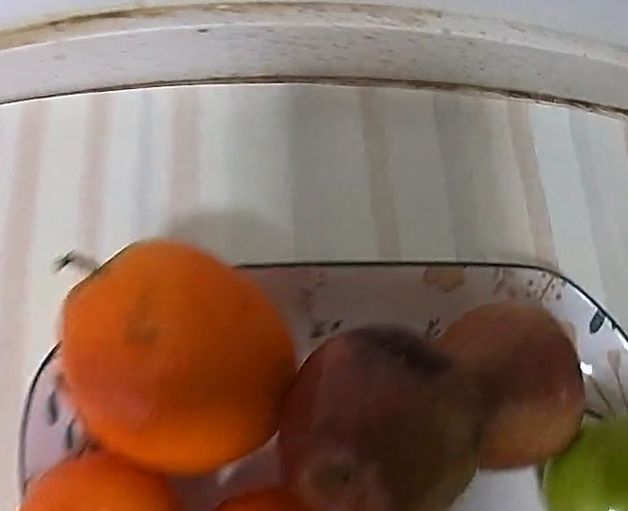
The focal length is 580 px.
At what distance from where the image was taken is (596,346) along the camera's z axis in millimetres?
249

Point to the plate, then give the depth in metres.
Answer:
[612, 337], 0.246 metres

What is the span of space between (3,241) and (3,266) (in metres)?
0.014

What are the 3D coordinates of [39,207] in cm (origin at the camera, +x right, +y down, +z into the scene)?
(-13.4, -2.8, 26.5)

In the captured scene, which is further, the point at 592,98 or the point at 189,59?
the point at 592,98

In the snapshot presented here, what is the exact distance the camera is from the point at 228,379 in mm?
172

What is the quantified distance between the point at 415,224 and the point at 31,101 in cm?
21.2

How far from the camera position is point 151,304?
0.169 meters

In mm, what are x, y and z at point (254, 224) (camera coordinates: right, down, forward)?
(-28, -15, 273)

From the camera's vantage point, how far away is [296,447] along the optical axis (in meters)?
0.170

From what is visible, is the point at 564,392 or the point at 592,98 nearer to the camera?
the point at 564,392

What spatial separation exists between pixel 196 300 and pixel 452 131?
19.0cm

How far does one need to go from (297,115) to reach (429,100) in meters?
0.074

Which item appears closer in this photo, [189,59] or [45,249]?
[45,249]

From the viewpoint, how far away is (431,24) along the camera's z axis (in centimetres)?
27.8

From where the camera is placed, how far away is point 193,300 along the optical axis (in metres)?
0.174

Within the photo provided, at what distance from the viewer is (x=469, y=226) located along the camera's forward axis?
0.940 feet

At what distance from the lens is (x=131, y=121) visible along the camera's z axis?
0.940 ft
